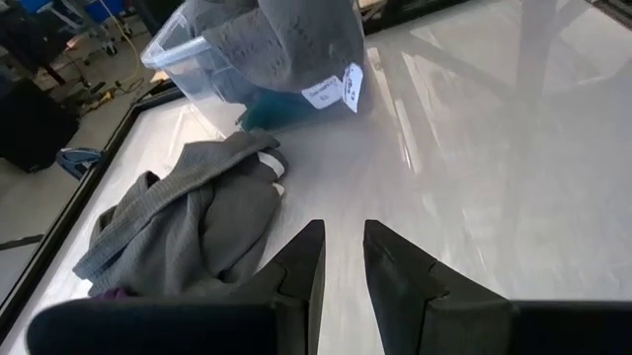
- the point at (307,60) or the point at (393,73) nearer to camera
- Going with the point at (307,60).
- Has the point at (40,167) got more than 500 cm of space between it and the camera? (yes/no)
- no
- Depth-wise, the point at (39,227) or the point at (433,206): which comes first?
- The point at (433,206) is in front.
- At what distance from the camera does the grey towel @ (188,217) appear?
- Roughly 29.9 cm.
